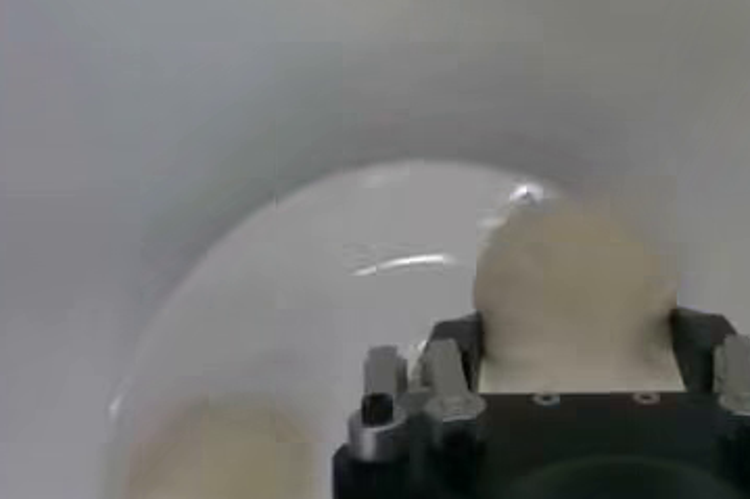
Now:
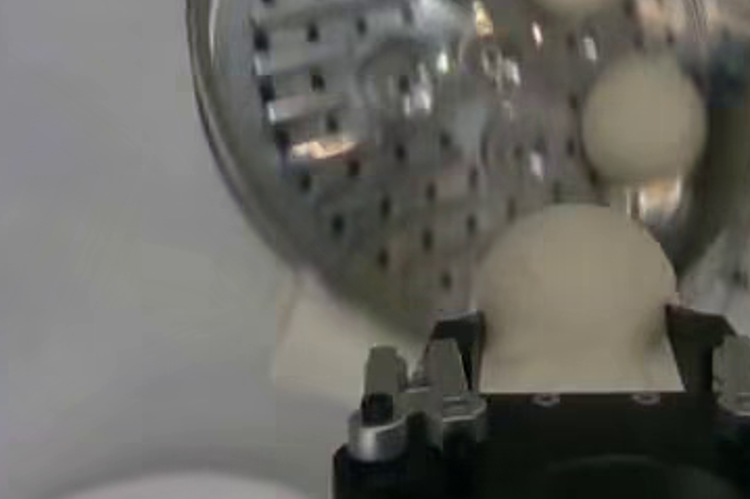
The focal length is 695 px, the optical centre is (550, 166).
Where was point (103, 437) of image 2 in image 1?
[287, 164]
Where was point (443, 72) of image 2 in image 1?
out of view
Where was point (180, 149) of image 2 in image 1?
out of view
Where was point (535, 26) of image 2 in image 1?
out of view
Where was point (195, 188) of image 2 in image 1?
out of view
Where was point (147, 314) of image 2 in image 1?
[286, 24]
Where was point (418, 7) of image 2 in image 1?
out of view
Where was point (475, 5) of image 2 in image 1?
out of view
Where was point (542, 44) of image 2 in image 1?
out of view
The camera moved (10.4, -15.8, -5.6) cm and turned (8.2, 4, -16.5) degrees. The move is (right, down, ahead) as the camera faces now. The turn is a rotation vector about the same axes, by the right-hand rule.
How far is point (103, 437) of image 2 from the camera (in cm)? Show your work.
Same point in image 1: (287, 164)
Lens distortion: small
Corrected for the turn = (287, 164) rotated by (-8.2, -4, 16.5) degrees = (227, 180)
Parallax in y = 180 − 437 = -257 px
Pixels from centre = 180 − 166 = 14 px
Depth = (focal length × move down − pixels from centre × move ahead) ÷ parallax = (695 × (-15.8) − 14 × (-5.6)) ÷ (-257) = (-10981 − (-78.4)) ÷ (-257) = -10902.6 ÷ (-257) = 42.4 cm
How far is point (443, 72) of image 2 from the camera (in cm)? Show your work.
Same point in image 1: out of view, so can't triangulate
Depth ≈ 36.0 cm
